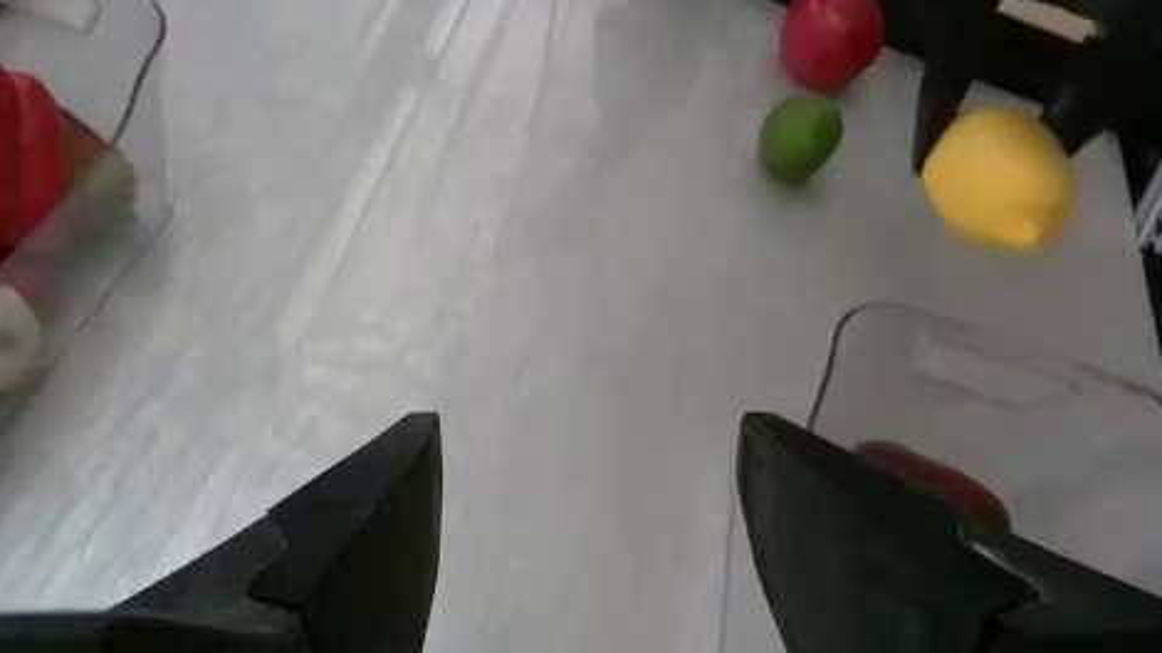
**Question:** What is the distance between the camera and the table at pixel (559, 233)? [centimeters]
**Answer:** Maybe 44.5 cm.

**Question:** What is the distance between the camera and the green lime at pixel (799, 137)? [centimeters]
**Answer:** Maybe 47.7 cm.

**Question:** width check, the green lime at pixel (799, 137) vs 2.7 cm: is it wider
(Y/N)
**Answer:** Y

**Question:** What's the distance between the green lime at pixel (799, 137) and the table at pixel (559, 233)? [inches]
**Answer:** Roughly 6.3 in.

